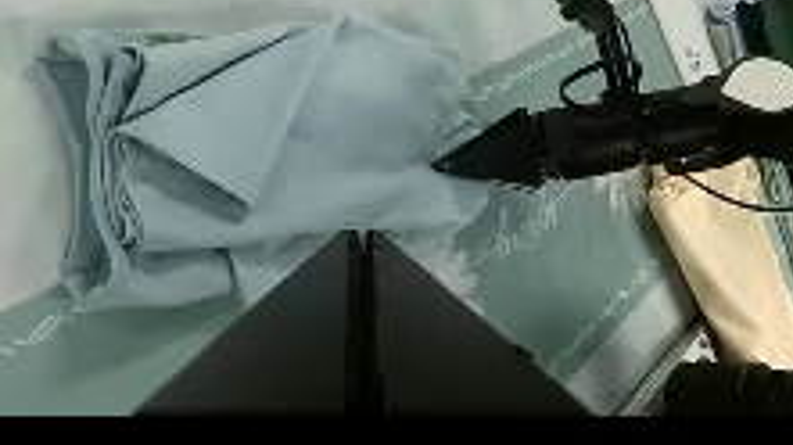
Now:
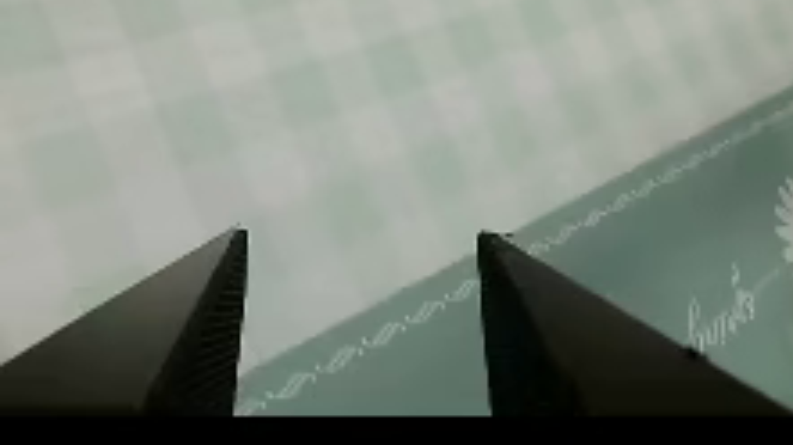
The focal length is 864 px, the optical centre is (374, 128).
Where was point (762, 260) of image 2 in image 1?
hidden
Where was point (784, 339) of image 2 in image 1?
[582, 246]
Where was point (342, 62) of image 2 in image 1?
out of view
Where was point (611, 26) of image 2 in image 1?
out of view
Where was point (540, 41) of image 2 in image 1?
out of view
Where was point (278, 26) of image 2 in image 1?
out of view
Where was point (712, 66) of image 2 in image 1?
out of view
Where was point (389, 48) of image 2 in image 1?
out of view
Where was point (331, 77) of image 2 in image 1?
out of view
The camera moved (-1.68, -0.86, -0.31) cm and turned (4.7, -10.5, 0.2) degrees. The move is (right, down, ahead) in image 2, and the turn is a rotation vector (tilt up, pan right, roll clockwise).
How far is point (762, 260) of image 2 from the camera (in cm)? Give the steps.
In image 1: hidden, so can't triangulate
Depth by eye ≈ 71.6 cm
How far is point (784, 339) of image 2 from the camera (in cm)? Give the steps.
In image 1: (582, 246)
Lens distortion: small
With the camera's turn undone = (582, 246) rotated by (-4.7, 10.5, -0.2) degrees = (765, 328)
Disparity in x = 765 - 784 = -19 px
Pixels from centre = 765 - 374 = 391 px
Depth = (focal length · move right - pixels from centre · move ahead) / disparity = (864 · (-1.68) - 391 · (-0.31)) / (-19) = (-1451.52 - (-121.21)) / (-19) = -1330.31 / (-19) = 70.0 cm
